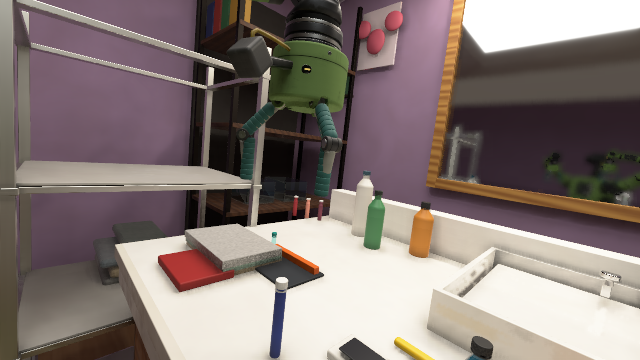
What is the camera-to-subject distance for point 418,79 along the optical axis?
1.78 meters

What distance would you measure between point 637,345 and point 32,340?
1.40 meters

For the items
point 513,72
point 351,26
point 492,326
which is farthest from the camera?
point 351,26

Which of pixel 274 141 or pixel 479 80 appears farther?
pixel 274 141

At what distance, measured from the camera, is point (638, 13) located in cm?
108.2

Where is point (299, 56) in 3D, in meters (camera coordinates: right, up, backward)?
(-0.020, 0.118, -0.254)

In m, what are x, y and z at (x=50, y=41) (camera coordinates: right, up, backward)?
(-1.402, 0.721, -1.384)

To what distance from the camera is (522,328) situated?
440mm

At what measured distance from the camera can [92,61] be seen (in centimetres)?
108.3

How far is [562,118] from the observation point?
1.24 m

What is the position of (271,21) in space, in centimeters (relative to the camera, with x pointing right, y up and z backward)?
(-40.0, 130.9, -219.7)

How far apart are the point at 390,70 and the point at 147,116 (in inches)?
66.39

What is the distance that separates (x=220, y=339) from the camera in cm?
46.2

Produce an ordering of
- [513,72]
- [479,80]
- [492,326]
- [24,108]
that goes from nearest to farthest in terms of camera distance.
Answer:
1. [492,326]
2. [24,108]
3. [513,72]
4. [479,80]

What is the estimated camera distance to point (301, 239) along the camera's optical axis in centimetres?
101.9

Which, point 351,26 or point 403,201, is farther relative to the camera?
point 351,26

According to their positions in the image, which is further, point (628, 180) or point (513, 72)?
point (513, 72)

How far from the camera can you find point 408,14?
1.83 metres

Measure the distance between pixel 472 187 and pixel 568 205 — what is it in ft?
1.31

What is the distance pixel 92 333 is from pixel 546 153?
192.8 centimetres

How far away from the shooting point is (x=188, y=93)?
6.165 feet

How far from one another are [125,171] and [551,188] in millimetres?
1858

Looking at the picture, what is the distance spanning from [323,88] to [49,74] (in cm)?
188.5
